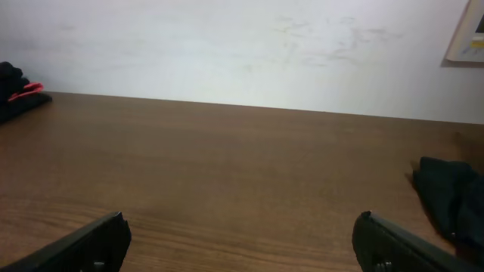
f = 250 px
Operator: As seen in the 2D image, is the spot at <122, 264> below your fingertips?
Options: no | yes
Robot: yes
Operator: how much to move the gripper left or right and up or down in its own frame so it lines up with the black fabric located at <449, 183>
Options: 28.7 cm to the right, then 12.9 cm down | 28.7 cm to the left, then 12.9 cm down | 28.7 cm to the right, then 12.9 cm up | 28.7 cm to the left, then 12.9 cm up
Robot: 28.7 cm to the right, then 12.9 cm down
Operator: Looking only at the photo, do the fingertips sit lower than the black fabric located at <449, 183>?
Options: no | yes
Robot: yes
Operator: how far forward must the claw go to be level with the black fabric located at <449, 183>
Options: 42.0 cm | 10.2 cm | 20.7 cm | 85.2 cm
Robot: 20.7 cm
